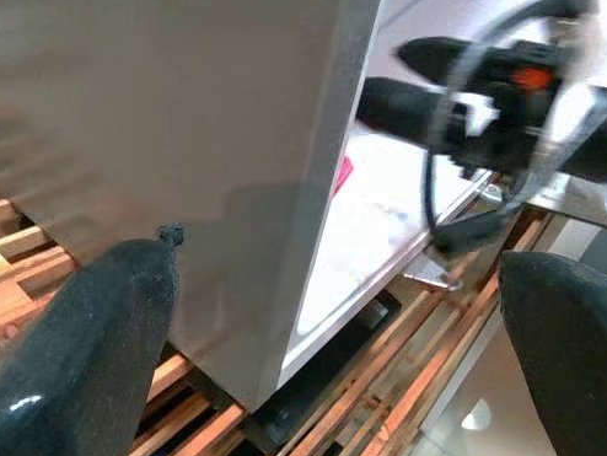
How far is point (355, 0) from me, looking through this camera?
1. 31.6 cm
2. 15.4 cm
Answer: 2. 15.4 cm
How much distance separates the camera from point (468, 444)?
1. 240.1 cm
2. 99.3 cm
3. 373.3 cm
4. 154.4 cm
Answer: 2. 99.3 cm
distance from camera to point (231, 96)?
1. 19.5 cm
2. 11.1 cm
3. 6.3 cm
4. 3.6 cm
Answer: 1. 19.5 cm
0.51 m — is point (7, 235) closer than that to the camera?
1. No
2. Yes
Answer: 2. Yes
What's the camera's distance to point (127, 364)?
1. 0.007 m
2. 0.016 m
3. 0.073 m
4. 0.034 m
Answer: 3. 0.073 m
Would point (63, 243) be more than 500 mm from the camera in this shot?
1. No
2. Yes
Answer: 1. No
